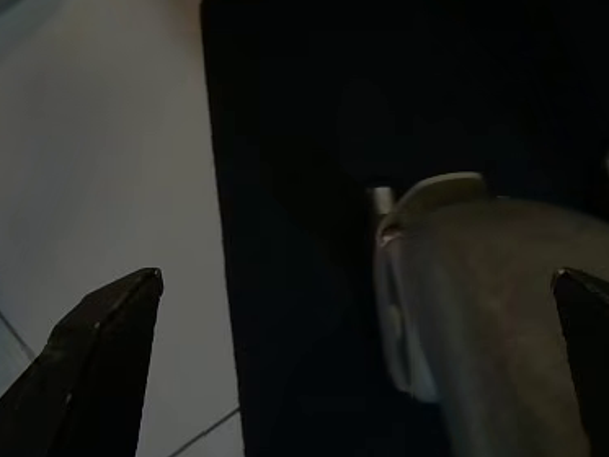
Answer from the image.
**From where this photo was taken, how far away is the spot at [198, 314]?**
63.1 centimeters

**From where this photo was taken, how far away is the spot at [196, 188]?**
61.5 centimeters

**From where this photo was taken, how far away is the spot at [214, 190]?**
61.8 centimeters

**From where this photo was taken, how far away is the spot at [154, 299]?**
11.2 centimeters

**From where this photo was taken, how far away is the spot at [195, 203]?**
61.7 centimeters

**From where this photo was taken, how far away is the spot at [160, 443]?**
64.8 centimeters

